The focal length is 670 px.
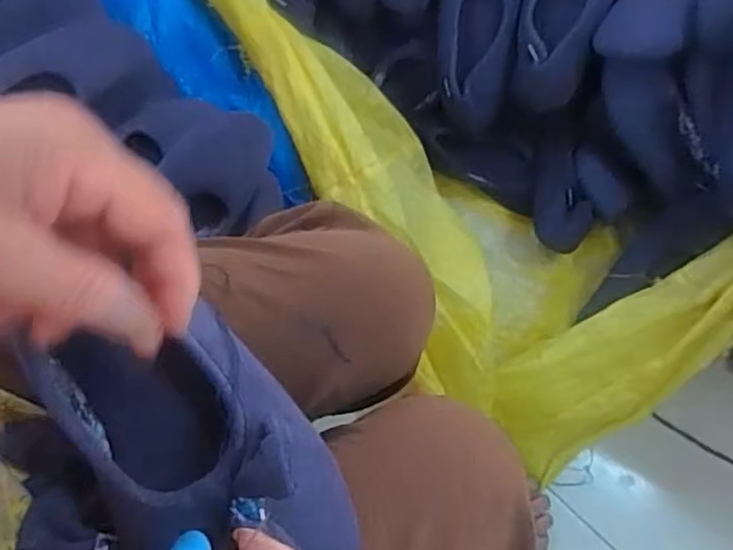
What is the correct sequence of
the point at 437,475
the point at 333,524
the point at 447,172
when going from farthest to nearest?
1. the point at 447,172
2. the point at 437,475
3. the point at 333,524

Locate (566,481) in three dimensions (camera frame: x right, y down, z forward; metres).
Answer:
(0.234, 0.243, 0.830)

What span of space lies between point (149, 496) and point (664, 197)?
0.759 m

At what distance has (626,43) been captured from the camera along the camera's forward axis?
2.584 ft

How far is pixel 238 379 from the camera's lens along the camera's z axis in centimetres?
31.7

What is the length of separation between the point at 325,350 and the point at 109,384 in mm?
114

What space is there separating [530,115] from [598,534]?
1.675 feet

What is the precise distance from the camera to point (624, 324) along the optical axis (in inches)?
30.22

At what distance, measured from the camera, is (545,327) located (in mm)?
869

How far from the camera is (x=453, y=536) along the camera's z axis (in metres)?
0.338

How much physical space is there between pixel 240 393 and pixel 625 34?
68.7cm

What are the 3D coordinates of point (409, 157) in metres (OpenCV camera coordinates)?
(0.052, -0.149, 0.834)

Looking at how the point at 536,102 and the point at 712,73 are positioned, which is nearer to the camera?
the point at 712,73

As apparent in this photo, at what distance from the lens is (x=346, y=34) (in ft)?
2.735

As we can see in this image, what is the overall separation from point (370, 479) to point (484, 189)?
0.630 metres

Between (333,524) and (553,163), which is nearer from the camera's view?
(333,524)

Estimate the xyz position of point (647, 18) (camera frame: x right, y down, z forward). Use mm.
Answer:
(322, -299, 784)

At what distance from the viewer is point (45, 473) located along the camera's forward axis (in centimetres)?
31.5

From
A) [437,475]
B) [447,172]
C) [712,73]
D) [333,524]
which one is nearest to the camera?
[333,524]

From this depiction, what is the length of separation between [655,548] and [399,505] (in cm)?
60.5

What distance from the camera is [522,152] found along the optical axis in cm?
89.6

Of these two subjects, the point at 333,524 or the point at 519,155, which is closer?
the point at 333,524

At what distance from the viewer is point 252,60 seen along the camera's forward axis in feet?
2.441
